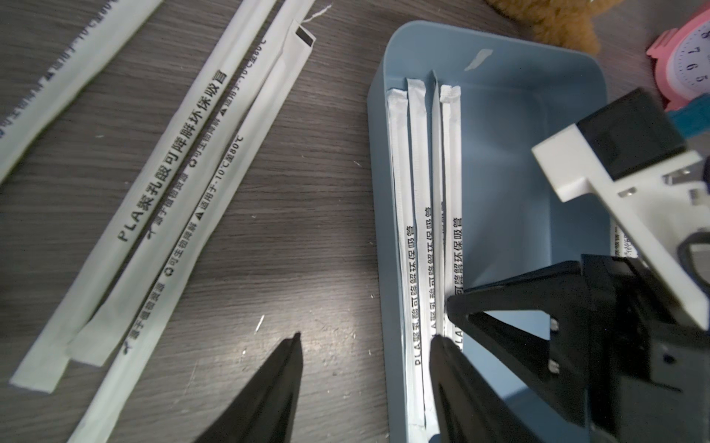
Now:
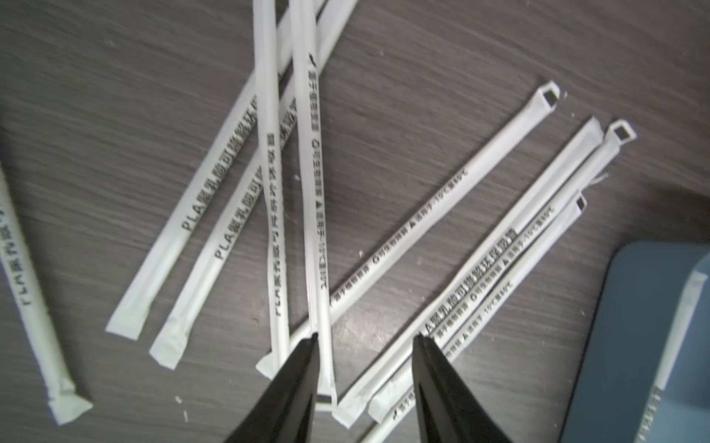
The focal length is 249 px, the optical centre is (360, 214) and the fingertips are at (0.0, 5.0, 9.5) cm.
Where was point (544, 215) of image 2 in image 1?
[256, 49]
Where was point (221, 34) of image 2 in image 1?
out of view
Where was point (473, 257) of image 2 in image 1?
[176, 114]
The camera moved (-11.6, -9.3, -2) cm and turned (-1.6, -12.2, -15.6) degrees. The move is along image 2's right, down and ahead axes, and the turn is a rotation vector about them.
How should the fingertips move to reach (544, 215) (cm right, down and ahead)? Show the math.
Match in image 1: (256, 49)
Lens distortion: small
With the camera's turn undone = (256, 49) rotated by (1.6, 12.2, 15.6) degrees = (359, 32)
Disparity in x = 359 − 544 = -185 px
Pixels from centre = 359 − 360 = -1 px
Depth = (focal length × move right − pixels from centre × move ahead) / disparity = (249 × (-11.6) − (-1) × (-2)) / (-185) = (-2888.4 − 2) / (-185) = -2890.4 / (-185) = 15.6 cm
Right of the camera = (x − centre x) × depth / focal length = (544 − 360) × 15.6 / 249 = 11.5 cm
Down from the camera = (y − centre y) × depth / focal length = (215 − 214) × 15.6 / 249 = 0.1 cm
From the fingertips = (right, down, depth) − fingertips = (11.5, 0.1, 15.6) − (0.0, 5.0, 9.5) = (11.5, -4.9, 6.1) cm
Is that point where the fingertips would close? no
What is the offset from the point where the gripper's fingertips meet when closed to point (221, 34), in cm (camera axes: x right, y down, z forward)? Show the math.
Match in image 1: out of view, so can't triangulate
Depth ≈ 12.4 cm
Right of the camera ≈ -7.0 cm
Down from the camera ≈ -8.5 cm
From the fingertips = (right, down, depth) − fingertips = (-7.0, -8.5, 12.4) − (0.0, 5.0, 9.5) = (-7.0, -13.5, 2.9) cm
Is that point where the fingertips would close? no
